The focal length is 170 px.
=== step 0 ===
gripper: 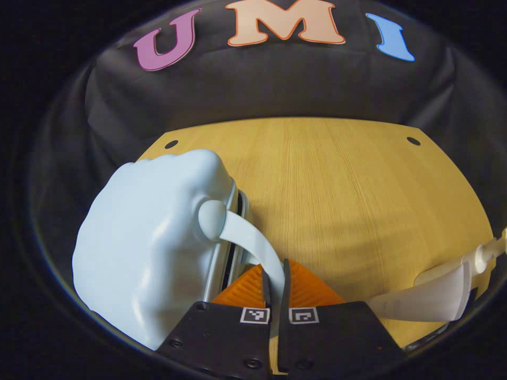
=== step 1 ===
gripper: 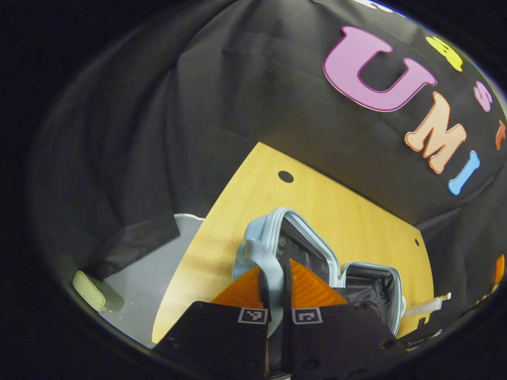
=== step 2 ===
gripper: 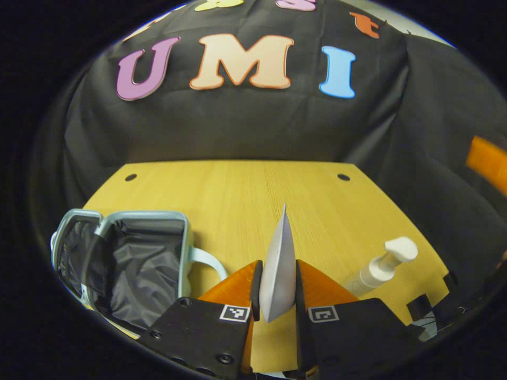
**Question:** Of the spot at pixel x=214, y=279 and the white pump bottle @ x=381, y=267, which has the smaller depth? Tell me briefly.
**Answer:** It's the white pump bottle @ x=381, y=267.

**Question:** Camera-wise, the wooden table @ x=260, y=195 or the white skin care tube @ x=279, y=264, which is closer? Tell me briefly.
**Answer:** I'd say the white skin care tube.

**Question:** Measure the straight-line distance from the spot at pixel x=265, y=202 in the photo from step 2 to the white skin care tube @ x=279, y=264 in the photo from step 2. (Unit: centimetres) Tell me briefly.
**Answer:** Roughly 35cm in a straight line.

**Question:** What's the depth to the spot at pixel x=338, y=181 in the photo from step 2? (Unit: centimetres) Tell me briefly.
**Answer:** The camera is 54cm from the spot at pixel x=338, y=181 in the photo from step 2.

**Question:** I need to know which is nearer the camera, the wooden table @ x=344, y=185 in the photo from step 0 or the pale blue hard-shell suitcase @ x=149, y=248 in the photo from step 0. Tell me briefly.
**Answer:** Looks like the pale blue hard-shell suitcase.

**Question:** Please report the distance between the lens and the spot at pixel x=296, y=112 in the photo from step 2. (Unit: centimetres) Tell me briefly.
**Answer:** Estimated at 54cm.

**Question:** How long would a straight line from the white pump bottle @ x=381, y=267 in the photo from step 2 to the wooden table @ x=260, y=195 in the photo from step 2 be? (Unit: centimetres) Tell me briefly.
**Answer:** Roughly 37cm in a straight line.

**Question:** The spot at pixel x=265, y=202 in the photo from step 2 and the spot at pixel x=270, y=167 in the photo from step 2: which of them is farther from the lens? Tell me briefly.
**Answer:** I think the spot at pixel x=270, y=167 in the photo from step 2.

